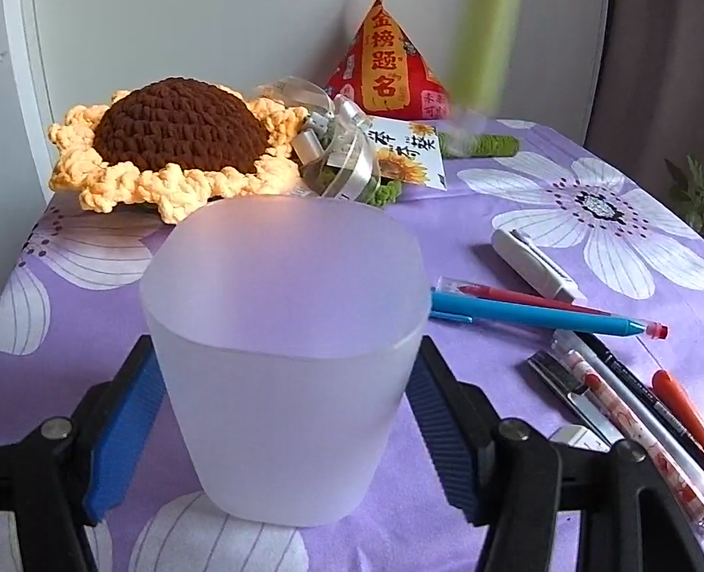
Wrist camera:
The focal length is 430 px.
- Camera-to-loose pens located at (623, 399) range? (Unit: inches) Digits only.
= 7.2
- Distance of pixel (432, 169) from the lens? (Unit: inches) Digits only.
= 12.8
- If you measured straight from pixel (384, 365) to the crocheted sunflower located at (176, 142) with a ruler, what would you get? (Unit: inches) Digits only.
= 9.1
- Tell which is farther away: the frosted cup located at (284, 358) or the crocheted sunflower located at (176, 142).
= crocheted sunflower
- Say the depth of the purple flowered tablecloth located at (393, 564). (Unit: inches) Digits only.
= 5.2
- I'm trying to tell which is farther from the camera, pixel (384, 365) or pixel (38, 10).
= pixel (38, 10)
- Figure out whether pixel (86, 111) or pixel (317, 19) is nearer the camera.
= pixel (86, 111)
- Please report the distance between the lens and pixel (269, 569). (Unit: inches) Digits only.
= 4.9
